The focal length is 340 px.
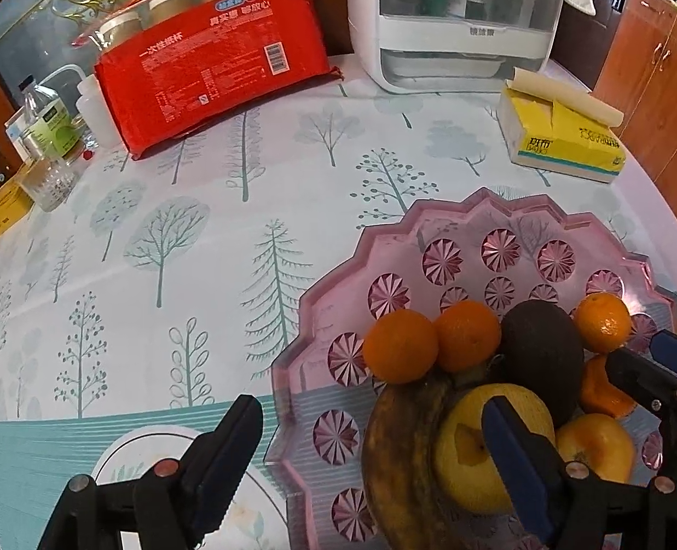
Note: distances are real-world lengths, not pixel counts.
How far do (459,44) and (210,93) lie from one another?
295 mm

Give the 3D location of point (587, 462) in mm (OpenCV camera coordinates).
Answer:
(128, 94, 118)

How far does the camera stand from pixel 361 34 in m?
0.346

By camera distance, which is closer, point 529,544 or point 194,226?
point 529,544

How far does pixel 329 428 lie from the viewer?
6.12 inches

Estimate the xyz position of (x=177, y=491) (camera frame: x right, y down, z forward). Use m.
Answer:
(-0.043, 0.053, 0.066)

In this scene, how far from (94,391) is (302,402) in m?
0.216

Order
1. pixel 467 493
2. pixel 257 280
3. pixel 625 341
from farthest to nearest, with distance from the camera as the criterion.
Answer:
pixel 257 280 → pixel 625 341 → pixel 467 493

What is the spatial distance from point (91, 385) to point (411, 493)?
27.6 centimetres

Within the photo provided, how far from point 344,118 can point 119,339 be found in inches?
12.88

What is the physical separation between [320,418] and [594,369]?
167mm

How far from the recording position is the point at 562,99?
256 millimetres

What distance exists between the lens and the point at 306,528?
4.50 inches

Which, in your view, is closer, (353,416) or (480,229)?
(353,416)

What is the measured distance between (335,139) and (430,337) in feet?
0.849

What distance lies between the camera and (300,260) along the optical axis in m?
0.266

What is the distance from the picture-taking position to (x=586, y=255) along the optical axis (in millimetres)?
187

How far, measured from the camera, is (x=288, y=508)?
0.121 m

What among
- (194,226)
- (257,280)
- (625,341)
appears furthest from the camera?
(194,226)

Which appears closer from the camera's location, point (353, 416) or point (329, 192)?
point (353, 416)

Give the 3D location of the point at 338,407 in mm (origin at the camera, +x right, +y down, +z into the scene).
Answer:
(-1, 68, 165)

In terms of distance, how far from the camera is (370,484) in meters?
0.131

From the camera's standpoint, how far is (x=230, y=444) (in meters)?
0.087
